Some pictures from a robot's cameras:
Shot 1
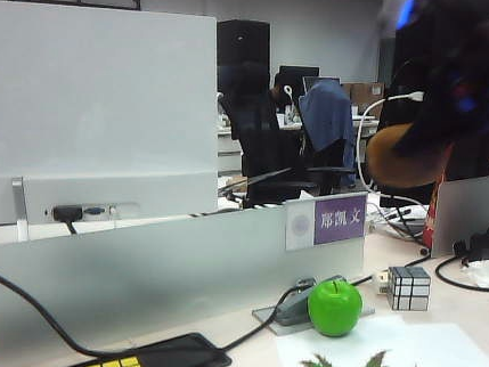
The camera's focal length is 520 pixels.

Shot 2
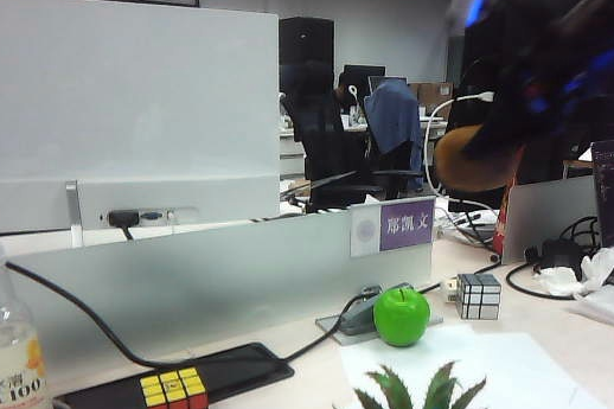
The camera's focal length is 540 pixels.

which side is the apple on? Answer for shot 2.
Right
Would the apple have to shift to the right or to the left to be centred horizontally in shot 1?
Left
